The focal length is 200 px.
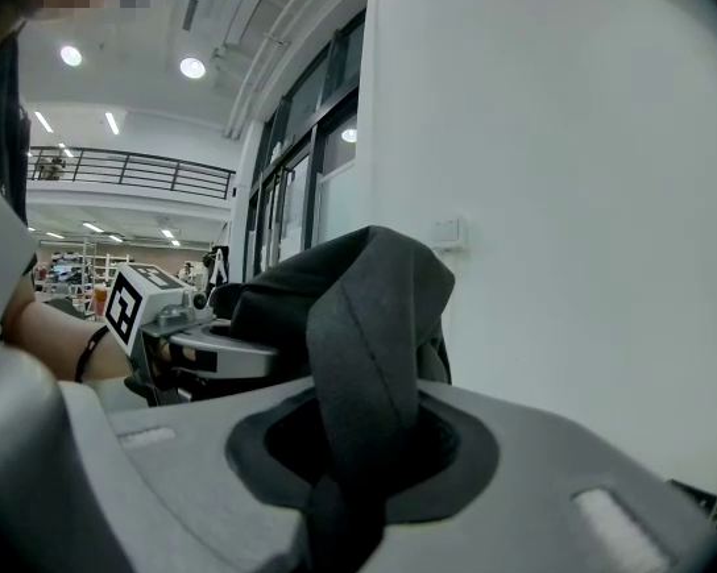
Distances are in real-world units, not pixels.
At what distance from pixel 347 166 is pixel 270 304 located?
154.0 cm

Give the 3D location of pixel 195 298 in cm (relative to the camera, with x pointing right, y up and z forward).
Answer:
(-18.0, -1.5, 18.5)

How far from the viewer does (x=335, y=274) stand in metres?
0.155

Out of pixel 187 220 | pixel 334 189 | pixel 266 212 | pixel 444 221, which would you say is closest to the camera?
pixel 444 221

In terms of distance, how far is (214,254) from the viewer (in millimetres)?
3124

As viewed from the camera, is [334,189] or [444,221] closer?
[444,221]

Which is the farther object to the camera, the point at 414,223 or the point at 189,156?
the point at 189,156

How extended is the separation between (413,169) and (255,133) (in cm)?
472.5

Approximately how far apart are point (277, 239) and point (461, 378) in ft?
7.605

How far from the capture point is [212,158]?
368.1 cm

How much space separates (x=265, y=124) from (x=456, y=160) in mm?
4992

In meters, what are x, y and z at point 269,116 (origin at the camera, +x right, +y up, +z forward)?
(-1.932, 3.646, 3.265)

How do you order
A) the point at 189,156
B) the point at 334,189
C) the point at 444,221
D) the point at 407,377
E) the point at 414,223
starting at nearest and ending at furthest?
the point at 407,377 → the point at 444,221 → the point at 414,223 → the point at 334,189 → the point at 189,156

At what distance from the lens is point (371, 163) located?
68.9 cm

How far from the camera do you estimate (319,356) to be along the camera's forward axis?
0.080m

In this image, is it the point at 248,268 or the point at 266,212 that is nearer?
the point at 266,212

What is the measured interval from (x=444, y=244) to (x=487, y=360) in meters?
0.306

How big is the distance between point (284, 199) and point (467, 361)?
8.084 ft

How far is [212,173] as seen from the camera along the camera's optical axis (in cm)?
376.3

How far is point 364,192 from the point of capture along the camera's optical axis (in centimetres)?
70.1

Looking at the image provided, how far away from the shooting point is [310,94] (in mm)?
2197

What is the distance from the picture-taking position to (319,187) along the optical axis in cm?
164.8

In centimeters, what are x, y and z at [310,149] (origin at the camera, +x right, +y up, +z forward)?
(-46.1, 130.2, 163.7)
